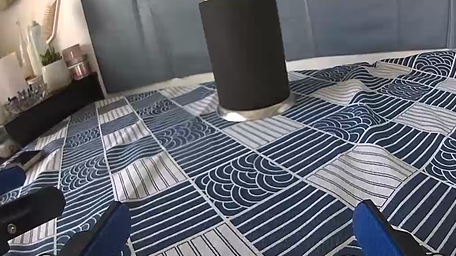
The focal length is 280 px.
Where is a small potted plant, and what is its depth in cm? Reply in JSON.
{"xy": [55, 73], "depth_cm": 61.2}
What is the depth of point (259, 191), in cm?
22.7
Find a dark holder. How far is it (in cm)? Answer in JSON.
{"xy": [242, 31], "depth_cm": 32.9}
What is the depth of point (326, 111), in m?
0.346
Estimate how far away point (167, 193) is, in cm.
24.6
